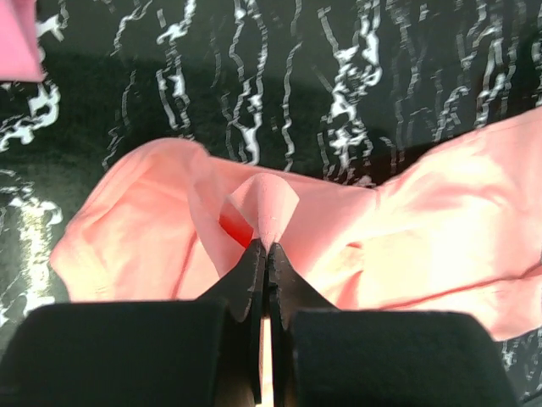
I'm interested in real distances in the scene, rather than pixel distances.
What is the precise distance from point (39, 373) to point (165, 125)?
24.6 centimetres

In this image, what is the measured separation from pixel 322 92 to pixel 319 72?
0.018m

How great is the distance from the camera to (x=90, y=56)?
22.6 centimetres

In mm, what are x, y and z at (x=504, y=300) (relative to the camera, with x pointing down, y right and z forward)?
(143, 354, 498)

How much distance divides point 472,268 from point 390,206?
0.648 ft

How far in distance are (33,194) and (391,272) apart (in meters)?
0.354

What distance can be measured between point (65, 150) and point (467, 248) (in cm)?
47.1

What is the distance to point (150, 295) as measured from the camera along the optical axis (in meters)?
0.265

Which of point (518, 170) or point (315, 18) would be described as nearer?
point (315, 18)

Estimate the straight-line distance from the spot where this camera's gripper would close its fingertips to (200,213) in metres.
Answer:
0.090

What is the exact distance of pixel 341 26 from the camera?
0.311m

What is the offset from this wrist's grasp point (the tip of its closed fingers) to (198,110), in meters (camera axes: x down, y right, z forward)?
(-0.096, -0.057, 0.114)

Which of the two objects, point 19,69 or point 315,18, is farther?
point 315,18

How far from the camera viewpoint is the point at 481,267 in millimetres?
463

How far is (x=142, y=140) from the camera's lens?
248 mm

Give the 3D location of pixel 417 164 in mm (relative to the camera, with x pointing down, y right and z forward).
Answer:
(-48, 164, 373)

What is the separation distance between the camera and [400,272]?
0.391m

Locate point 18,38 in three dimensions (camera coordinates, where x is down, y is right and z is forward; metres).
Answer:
(-0.096, -0.146, 0.188)

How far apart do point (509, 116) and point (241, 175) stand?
1.319 ft

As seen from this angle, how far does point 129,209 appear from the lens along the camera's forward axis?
0.820 feet

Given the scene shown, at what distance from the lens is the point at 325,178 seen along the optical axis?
0.327 meters

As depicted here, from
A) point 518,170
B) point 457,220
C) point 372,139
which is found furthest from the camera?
point 518,170

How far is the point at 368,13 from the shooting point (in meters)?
0.323

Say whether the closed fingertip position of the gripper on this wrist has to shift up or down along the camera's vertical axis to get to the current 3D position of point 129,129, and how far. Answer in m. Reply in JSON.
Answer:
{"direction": "up", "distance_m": 0.077}

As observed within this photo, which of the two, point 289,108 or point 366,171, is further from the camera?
point 366,171

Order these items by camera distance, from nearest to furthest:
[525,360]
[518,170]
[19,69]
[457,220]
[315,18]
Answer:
1. [19,69]
2. [315,18]
3. [457,220]
4. [518,170]
5. [525,360]

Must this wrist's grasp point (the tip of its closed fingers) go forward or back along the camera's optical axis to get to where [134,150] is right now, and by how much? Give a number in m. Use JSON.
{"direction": "forward", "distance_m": 0.096}
